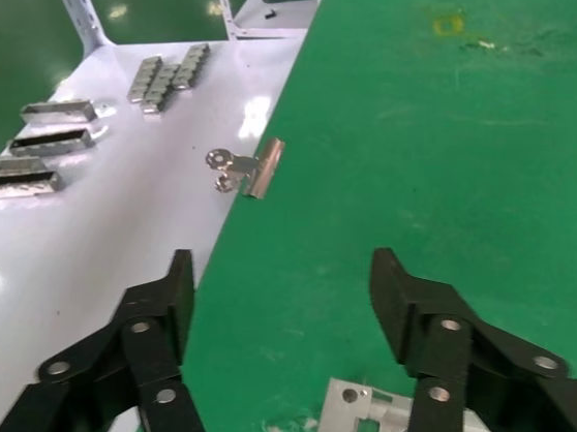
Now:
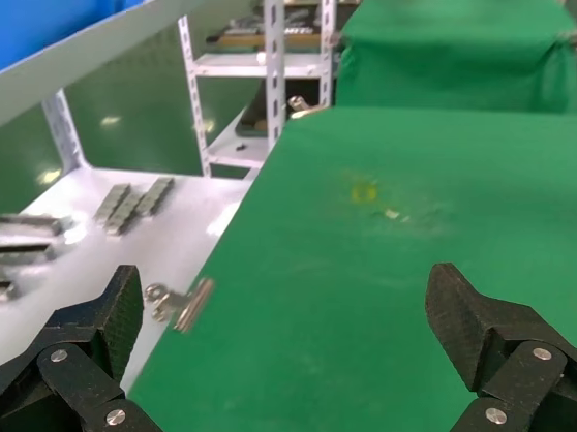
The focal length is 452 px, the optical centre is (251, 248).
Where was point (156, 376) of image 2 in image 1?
[235, 247]
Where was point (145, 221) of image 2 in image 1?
[184, 95]
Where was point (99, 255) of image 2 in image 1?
[141, 137]
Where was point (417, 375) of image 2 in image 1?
[544, 223]
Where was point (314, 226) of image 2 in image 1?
[392, 69]
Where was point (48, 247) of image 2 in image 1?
[84, 133]
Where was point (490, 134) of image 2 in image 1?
out of view
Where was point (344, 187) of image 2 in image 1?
[422, 21]
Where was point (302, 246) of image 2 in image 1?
[380, 93]
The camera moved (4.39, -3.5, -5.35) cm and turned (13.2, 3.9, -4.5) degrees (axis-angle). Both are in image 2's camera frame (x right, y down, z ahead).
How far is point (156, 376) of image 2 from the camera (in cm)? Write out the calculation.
Match in image 1: (235, 247)
Lens distortion: small
Corrected for the turn = (235, 247) rotated by (-13.2, -3.9, 4.5) degrees = (199, 351)
Disparity in x = 199 - 156 = 43 px
Pixels from centre = 199 - 251 = -52 px
Depth = (focal length · move right - pixels from centre · move ahead) / disparity = (452 · 4.39 - (-52) · (-5.35)) / 43 = (1984.28 - 278.2) / 43 = 1706.08 / 43 = 39.7 cm
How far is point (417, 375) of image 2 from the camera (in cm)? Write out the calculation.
Match in image 1: (544, 223)
Lens distortion: small
Corrected for the turn = (544, 223) rotated by (-13.2, -3.9, 4.5) degrees = (504, 348)
Disparity in x = 504 - 417 = 87 px
Pixels from centre = 504 - 251 = 253 px
Depth = (focal length · move right - pixels from centre · move ahead) / disparity = (452 · 4.39 - 253 · (-5.35)) / 87 = (1984.28 - (-1353.55)) / 87 = 3337.83 / 87 = 38.4 cm
